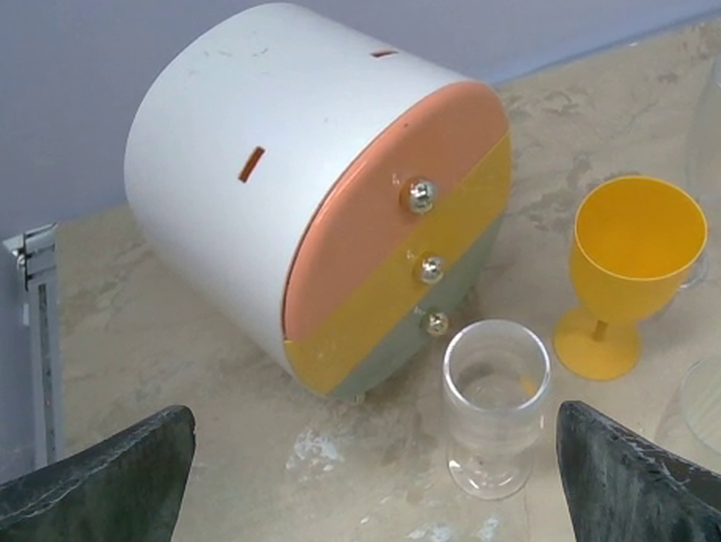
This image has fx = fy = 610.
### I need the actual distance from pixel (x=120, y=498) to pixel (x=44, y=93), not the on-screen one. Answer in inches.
23.0

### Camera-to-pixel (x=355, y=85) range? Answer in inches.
14.4

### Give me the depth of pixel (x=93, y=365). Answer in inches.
23.2

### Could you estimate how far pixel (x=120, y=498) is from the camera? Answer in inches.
4.4

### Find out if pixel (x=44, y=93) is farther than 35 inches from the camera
No

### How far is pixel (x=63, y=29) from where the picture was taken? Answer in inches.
22.1

